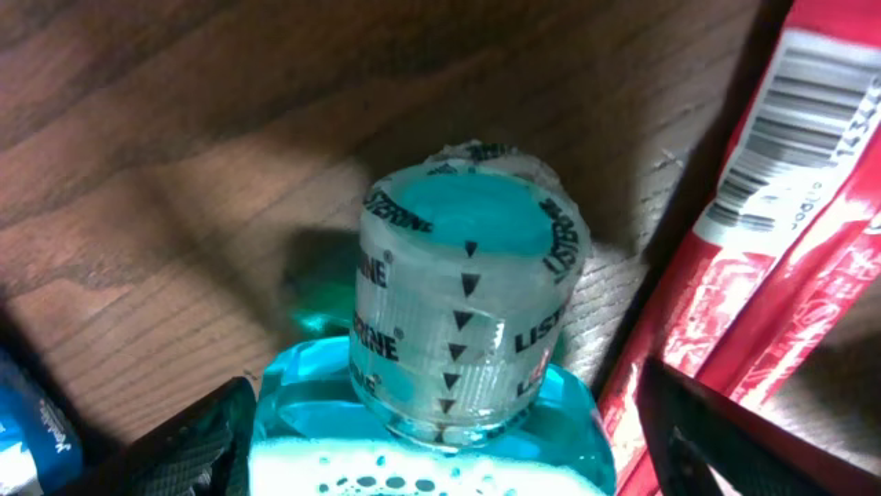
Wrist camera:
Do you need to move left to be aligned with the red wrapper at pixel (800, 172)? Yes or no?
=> no
